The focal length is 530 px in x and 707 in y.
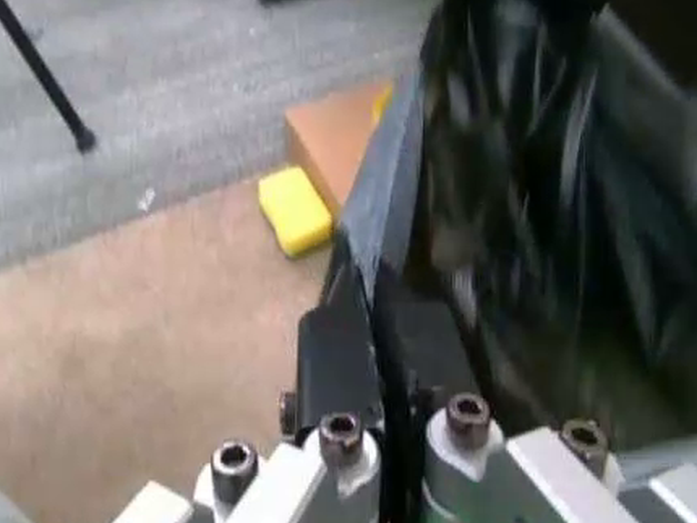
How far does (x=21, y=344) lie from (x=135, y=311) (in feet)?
0.433

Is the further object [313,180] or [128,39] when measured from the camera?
[128,39]

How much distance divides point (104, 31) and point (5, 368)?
71.0cm

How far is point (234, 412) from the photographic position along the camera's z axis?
20.82 inches

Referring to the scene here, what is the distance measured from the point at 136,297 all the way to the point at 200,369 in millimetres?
129

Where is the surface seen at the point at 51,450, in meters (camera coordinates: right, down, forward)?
(-0.299, 0.143, 0.497)

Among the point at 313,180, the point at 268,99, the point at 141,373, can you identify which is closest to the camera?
the point at 141,373

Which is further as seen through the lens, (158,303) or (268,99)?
(268,99)

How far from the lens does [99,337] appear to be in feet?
1.922

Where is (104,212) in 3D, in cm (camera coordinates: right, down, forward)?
(-34.9, -5.2, 72.3)

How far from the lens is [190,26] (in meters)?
1.100

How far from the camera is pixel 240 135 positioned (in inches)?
33.35

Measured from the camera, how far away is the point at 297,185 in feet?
2.325

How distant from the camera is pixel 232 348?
57.8 cm

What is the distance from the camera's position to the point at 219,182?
2.533 feet

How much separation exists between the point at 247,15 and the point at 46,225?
59.5 centimetres

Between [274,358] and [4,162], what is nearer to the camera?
[274,358]

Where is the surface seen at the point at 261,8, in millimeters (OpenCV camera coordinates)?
(-194, -417, 1157)

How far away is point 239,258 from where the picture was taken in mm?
667

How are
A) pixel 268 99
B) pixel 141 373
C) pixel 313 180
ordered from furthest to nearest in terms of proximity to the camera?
pixel 268 99 → pixel 313 180 → pixel 141 373

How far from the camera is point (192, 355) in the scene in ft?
1.875

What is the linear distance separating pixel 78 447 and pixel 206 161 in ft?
1.311

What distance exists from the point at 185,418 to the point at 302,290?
0.607ft
